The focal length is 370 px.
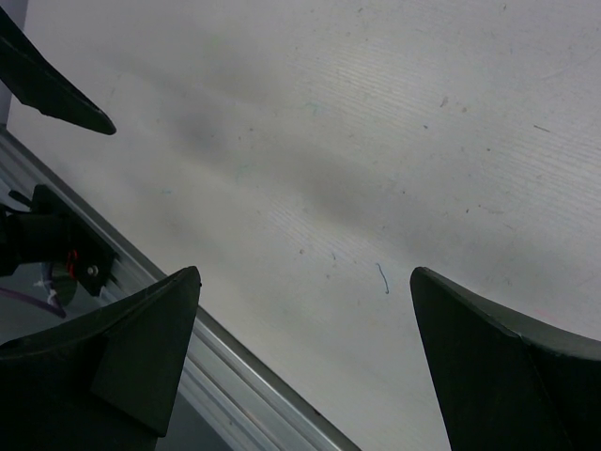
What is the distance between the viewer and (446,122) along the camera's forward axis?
25.4cm

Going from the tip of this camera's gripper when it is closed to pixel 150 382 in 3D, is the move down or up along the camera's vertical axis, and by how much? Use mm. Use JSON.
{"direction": "down", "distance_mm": 25}

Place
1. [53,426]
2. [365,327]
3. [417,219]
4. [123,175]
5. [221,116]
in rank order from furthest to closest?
[123,175] > [221,116] > [365,327] > [417,219] > [53,426]

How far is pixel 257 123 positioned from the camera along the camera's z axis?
0.337m

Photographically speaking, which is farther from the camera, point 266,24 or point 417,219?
point 266,24

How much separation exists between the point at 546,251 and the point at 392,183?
10.9cm

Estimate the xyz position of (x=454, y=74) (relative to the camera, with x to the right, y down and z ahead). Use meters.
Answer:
(0.100, -0.107, 0.250)

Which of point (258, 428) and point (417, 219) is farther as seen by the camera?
point (258, 428)

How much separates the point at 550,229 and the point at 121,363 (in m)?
0.241

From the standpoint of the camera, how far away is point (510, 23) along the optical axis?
9.14 inches

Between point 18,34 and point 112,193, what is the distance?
0.293 meters

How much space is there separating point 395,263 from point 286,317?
0.113m

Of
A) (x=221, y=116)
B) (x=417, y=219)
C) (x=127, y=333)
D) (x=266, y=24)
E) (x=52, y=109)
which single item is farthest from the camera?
(x=221, y=116)

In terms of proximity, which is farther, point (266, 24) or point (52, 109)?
point (266, 24)

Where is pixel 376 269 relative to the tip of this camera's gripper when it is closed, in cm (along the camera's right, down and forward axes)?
(5.4, 1.1, 13.6)

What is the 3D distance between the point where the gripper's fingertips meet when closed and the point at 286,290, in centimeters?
18.3

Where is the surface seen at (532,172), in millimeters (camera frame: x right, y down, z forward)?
(141, -37, 229)

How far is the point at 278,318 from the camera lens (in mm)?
335

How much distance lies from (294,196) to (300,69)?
0.107 meters

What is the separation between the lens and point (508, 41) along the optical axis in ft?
0.764

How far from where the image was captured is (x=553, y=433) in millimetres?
67

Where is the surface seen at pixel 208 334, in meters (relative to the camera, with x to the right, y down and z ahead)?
(-0.102, 0.106, 0.379)

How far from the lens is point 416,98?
264 mm

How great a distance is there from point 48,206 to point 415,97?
51.5 centimetres

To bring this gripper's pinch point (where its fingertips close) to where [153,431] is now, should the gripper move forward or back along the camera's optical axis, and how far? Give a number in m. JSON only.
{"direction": "back", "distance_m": 0.044}

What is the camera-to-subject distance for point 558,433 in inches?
2.60

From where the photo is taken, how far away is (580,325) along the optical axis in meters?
0.220
